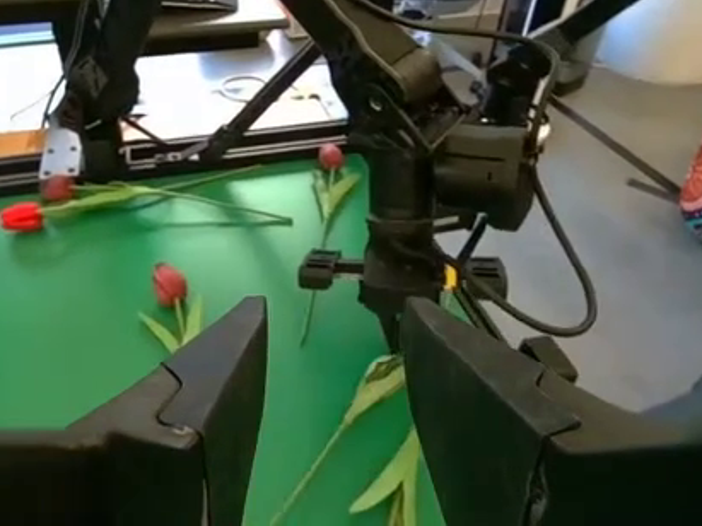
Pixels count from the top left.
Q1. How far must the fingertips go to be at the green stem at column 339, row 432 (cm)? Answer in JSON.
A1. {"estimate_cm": 39.6}

